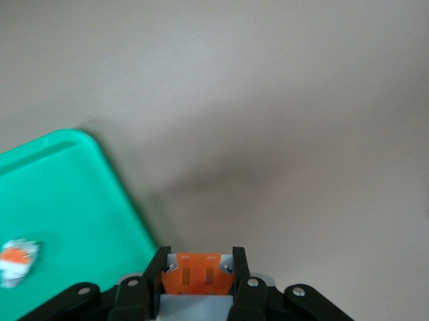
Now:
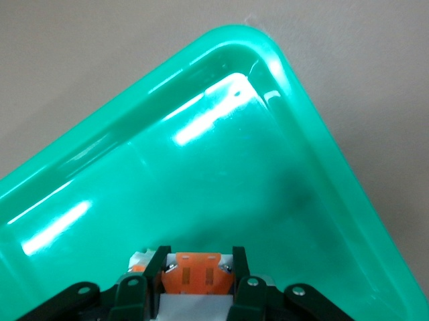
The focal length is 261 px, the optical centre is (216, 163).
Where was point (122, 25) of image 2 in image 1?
[8, 105]
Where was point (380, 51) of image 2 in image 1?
[157, 146]
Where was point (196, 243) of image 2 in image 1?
[54, 234]
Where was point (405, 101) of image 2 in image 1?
[169, 172]
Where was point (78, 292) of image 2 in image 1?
on the gripper
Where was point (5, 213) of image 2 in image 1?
out of view
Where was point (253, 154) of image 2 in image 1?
[89, 189]
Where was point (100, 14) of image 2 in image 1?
out of view
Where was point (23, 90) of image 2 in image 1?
out of view
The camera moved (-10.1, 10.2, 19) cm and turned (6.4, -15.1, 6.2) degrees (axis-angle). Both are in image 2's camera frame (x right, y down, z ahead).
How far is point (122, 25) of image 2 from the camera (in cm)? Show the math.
Same point in image 1: (8, 105)
Lens distortion: small
Without the rotation = (8, 105) rotated by (-6.4, 15.1, -6.2) degrees = (102, 157)
Shift in y = 157 - 25 = 132 px
Pixels from centre = 157 - 163 = -6 px
Depth = (focal length × move down - pixels from centre × move ahead) / shift = (261 × 10.2 - (-6) × 19) / 132 = (2662.2 - (-114)) / 132 = 2776.2 / 132 = 21.0 cm
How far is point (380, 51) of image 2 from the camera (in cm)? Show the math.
Same point in image 1: (157, 146)
Lens distortion: small
Without the rotation = (157, 146) rotated by (-6.4, 15.1, -6.2) degrees = (227, 178)
Shift in x = 227 - 380 = -153 px
Pixels from centre = 227 - 216 = 11 px
Depth = (focal length × move right - pixels from centre × move ahead) / shift = (261 × (-10.1) - 11 × 19) / (-153) = (-2636.1 - 209) / (-153) = -2845.1 / (-153) = 18.6 cm
